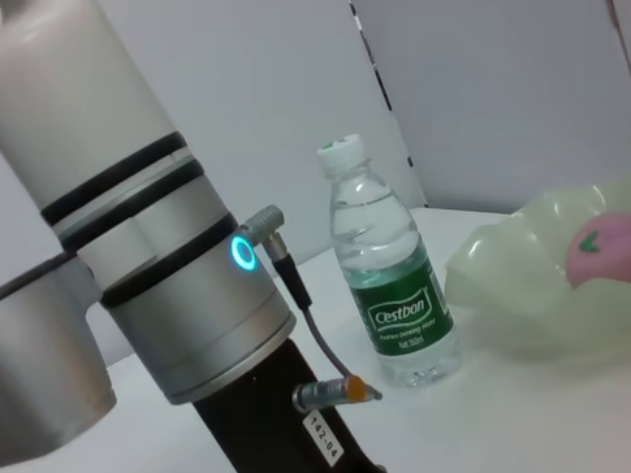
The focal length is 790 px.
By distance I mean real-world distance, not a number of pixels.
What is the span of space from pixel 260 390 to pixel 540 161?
0.53 metres

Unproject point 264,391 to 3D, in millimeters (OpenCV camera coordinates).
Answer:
(-20, 61, 309)

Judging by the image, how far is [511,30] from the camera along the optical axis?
0.71 meters

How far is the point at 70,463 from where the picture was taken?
0.67m

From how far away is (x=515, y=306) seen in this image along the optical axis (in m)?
0.58

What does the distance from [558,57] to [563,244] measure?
167mm

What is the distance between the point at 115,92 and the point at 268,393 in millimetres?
130

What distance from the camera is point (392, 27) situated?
893mm

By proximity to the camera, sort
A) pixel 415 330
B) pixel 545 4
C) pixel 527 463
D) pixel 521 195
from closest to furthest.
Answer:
pixel 527 463
pixel 415 330
pixel 545 4
pixel 521 195

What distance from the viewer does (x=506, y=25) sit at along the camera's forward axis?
28.12 inches

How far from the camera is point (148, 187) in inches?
11.62

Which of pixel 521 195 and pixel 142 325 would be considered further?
pixel 521 195

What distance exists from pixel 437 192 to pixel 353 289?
464 mm

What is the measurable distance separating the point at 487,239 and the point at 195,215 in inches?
14.27

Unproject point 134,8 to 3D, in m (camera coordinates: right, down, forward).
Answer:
(-0.196, -0.247, 0.858)

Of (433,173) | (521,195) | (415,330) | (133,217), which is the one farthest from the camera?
(433,173)

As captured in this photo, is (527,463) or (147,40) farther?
(147,40)

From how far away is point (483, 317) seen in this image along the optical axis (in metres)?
0.62

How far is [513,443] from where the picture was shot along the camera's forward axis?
44.5 centimetres

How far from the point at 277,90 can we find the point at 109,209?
0.66 meters

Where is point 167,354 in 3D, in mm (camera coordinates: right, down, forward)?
(-58, 46, 305)

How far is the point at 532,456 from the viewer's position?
427 millimetres

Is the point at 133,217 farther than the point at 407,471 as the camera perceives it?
No
